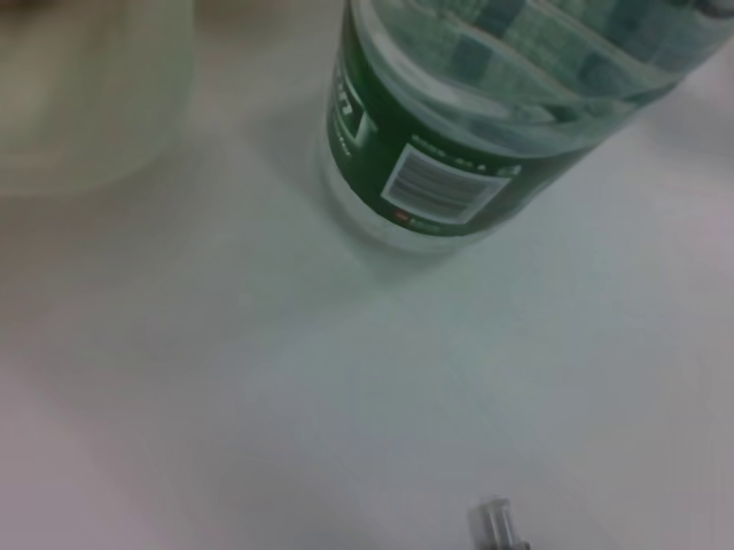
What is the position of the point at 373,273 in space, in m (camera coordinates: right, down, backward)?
(0.004, -0.001, -0.200)

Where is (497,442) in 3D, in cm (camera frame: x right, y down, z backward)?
(3.8, 4.6, -19.5)

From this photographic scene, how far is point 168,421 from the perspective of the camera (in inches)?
7.32

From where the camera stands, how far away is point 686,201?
0.710ft

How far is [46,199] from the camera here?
0.193 m

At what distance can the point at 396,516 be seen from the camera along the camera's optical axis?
0.188 m

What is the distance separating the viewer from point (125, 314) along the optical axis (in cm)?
19.0

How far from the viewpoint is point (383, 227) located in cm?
18.2

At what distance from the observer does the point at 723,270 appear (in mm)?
213

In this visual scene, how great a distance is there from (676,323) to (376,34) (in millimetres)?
138

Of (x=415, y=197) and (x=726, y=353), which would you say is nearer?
(x=415, y=197)

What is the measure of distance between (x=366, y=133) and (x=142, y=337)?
0.087 metres

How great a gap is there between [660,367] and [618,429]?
0.022 m

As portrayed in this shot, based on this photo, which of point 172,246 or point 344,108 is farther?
point 172,246

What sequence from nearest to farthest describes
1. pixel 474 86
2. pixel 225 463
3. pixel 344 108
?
pixel 474 86 < pixel 344 108 < pixel 225 463

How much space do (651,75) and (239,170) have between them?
12.5cm

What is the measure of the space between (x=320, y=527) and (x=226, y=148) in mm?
108

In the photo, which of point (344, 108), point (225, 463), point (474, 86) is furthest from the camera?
point (225, 463)

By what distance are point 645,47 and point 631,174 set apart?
127 mm

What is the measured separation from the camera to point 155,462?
0.184 m

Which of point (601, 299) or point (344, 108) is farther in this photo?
point (601, 299)

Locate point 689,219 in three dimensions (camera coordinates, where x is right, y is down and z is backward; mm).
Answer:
(101, -18, -215)

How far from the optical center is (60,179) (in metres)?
0.193
